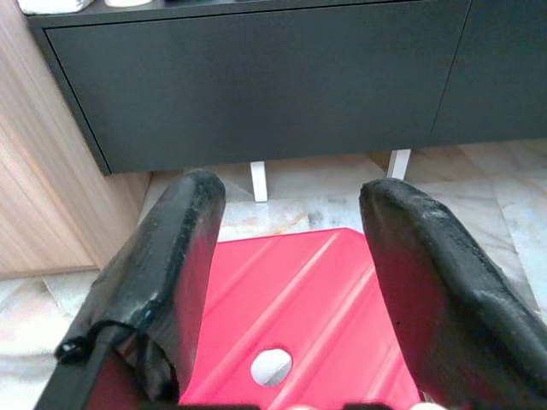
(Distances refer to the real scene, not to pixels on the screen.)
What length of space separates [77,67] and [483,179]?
1.102 m

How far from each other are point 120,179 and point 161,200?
90.1cm

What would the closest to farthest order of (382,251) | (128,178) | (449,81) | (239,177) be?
(382,251), (449,81), (128,178), (239,177)

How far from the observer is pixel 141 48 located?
2.082ft

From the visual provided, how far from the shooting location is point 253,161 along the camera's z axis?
82.7 centimetres

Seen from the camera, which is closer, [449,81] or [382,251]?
[382,251]

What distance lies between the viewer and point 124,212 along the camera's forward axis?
0.902 m

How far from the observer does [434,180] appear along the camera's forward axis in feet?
3.454

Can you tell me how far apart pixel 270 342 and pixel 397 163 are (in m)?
0.795

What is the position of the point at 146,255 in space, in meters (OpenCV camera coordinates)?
(-0.022, 0.010, 0.060)

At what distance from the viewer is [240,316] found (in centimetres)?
28.8

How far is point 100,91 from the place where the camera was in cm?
68.2

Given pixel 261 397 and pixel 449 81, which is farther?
pixel 449 81

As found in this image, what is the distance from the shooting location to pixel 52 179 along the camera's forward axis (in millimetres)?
629

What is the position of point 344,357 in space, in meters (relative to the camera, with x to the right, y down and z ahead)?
(0.054, 0.119, 0.254)

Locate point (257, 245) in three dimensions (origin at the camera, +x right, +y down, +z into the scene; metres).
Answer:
(-0.014, 0.048, 0.351)

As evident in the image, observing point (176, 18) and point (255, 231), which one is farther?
point (255, 231)

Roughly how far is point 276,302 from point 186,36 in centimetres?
53.4

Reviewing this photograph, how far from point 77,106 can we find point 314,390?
27.60 inches

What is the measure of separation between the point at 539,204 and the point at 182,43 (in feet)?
3.323

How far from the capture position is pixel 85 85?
26.46 inches

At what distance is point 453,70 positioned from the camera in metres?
0.706

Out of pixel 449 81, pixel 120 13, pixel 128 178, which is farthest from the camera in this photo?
pixel 128 178
